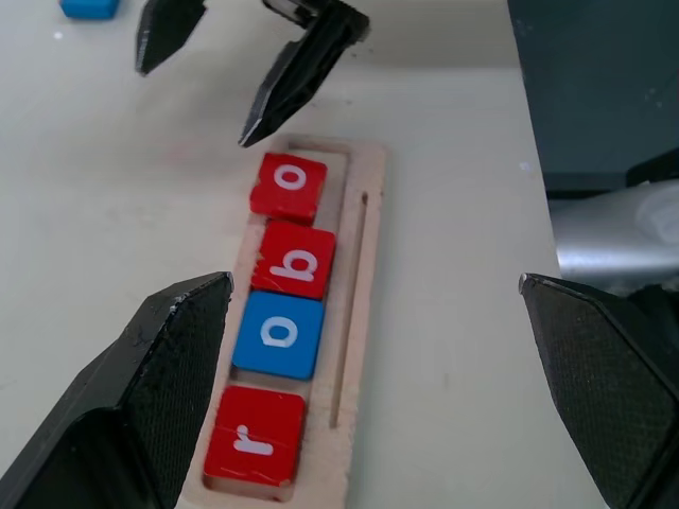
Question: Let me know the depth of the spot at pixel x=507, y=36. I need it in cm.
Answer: 25.6 centimeters

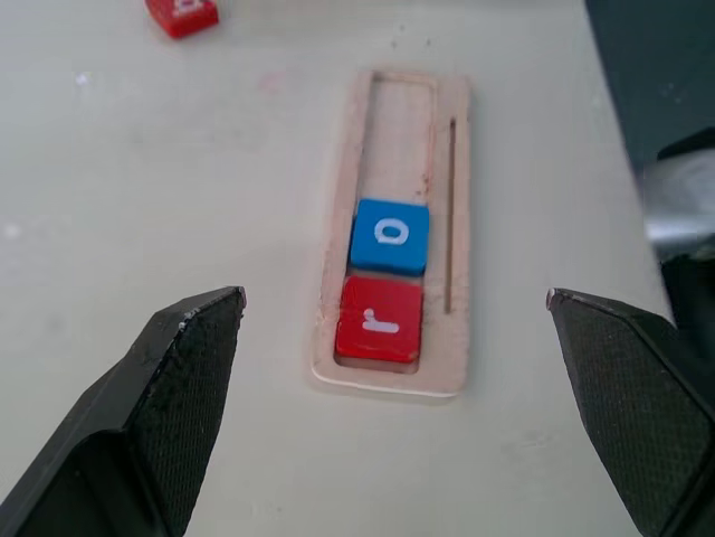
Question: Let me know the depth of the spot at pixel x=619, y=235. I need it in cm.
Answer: 20.1 centimeters

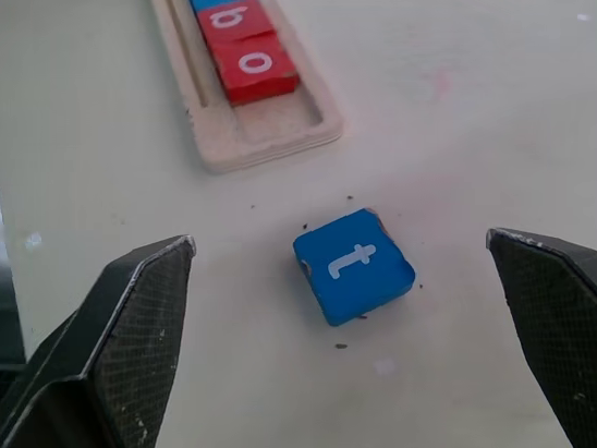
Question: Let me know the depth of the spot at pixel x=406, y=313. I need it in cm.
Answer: 13.8 centimeters

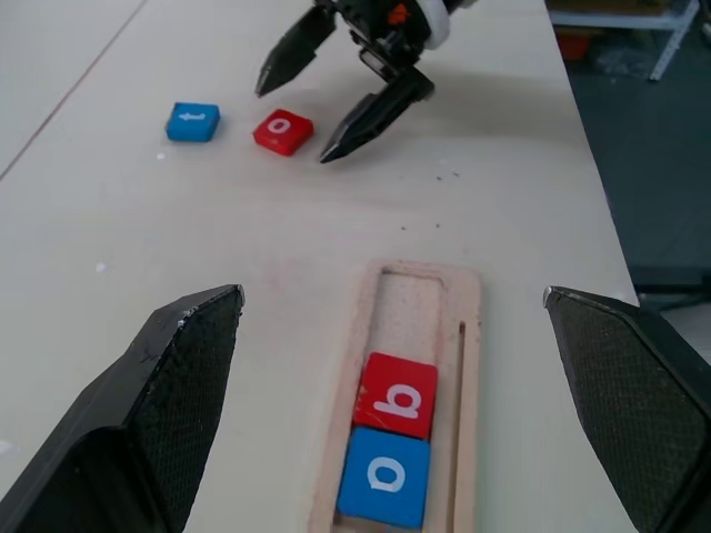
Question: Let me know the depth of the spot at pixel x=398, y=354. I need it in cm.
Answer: 20.0 centimeters

